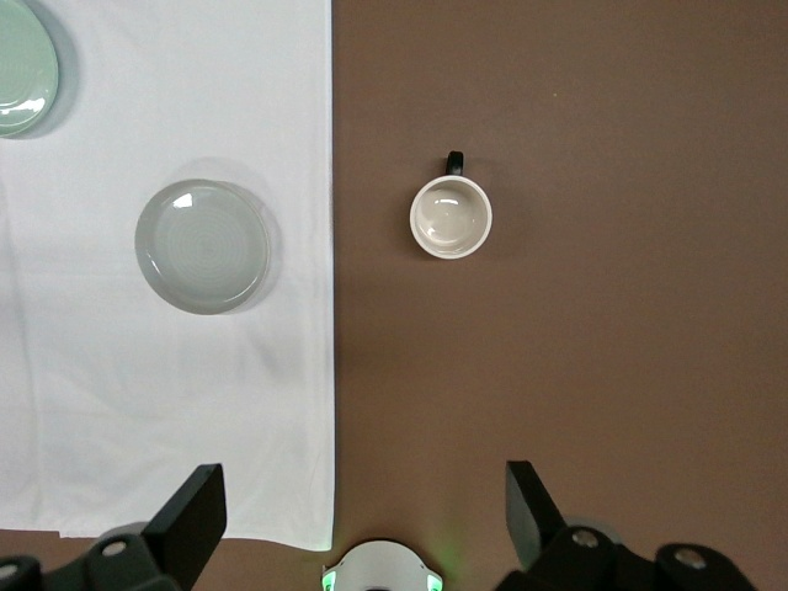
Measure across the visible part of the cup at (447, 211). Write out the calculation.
Physical size ≈ 10.3 cm
Opposite edges: (430, 181), (471, 252)
Apparent size = sqrt((471 - 430)^2 + (252 - 181)^2) = 82 px
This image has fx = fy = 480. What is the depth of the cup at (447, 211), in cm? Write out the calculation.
Distance = focal length * physical size / apparent size = 480 * 10.3 / 82 = 60.3 cm
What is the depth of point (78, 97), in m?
0.63
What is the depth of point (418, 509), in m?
0.72
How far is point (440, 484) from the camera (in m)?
0.71
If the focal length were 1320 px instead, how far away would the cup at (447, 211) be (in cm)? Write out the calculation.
Distance = focal length * physical size / apparent size = 1320 * 10.3 / 82 = 165.8 cm
